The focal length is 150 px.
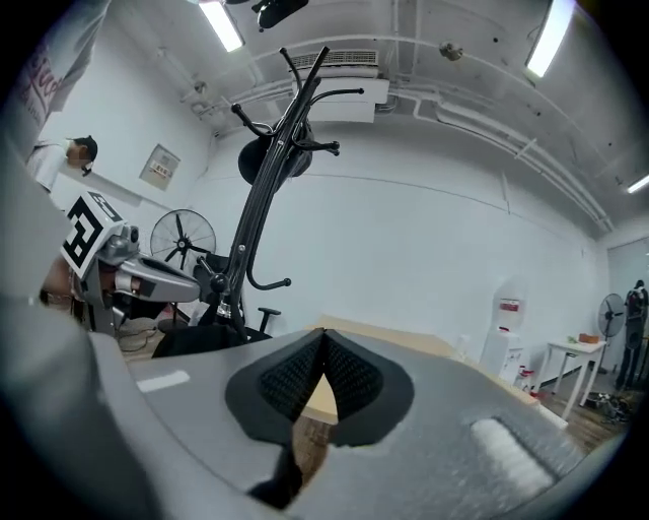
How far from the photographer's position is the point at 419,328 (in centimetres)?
109.3

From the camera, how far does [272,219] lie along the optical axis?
1550mm

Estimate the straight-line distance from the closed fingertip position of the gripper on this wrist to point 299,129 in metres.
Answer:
0.434

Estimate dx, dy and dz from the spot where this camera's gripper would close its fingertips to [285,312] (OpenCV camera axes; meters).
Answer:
(-0.342, 0.470, 1.236)

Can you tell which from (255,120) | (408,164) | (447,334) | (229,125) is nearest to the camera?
(447,334)

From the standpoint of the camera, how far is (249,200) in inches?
10.95

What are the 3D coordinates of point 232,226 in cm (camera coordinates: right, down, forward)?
(-106.1, -33.3, 163.1)

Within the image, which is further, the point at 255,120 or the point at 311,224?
the point at 255,120

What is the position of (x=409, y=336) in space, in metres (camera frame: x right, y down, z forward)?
(0.650, 0.616, 0.996)

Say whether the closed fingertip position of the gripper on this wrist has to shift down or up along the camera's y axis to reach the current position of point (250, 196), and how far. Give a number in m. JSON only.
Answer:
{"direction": "up", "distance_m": 0.171}

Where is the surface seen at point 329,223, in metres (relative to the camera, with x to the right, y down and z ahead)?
(0.053, -0.295, 1.416)

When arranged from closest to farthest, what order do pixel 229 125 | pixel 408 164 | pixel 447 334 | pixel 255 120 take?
pixel 447 334
pixel 408 164
pixel 255 120
pixel 229 125

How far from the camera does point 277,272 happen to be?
56.19 inches

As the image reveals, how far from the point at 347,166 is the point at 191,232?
1.883 m

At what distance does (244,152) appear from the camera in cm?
30.0

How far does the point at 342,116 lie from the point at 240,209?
1.576 metres

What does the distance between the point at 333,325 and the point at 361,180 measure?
53.04 inches

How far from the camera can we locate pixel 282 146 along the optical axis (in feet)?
0.976

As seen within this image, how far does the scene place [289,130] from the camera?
30.2cm

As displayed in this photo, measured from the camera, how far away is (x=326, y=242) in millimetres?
1391

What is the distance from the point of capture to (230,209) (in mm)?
1691

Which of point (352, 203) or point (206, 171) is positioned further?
point (206, 171)

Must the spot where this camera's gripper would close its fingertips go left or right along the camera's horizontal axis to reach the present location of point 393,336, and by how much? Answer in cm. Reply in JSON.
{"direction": "right", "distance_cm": 51.4}

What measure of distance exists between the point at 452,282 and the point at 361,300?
826 mm

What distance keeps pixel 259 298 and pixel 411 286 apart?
139.6cm

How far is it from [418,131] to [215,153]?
310.8cm
